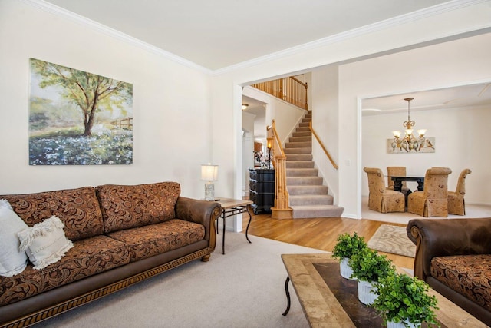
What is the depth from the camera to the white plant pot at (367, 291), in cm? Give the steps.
Opposite edges: (367, 281), (367, 305)
Physical size across the line of sight ≈ 12.8 cm
Size in pixels = 305 - 281 = 24 px
Focal length ≈ 240 px
Distance = focal length * physical size / size in pixels = 240 * 12.8 / 24 = 128.0 cm
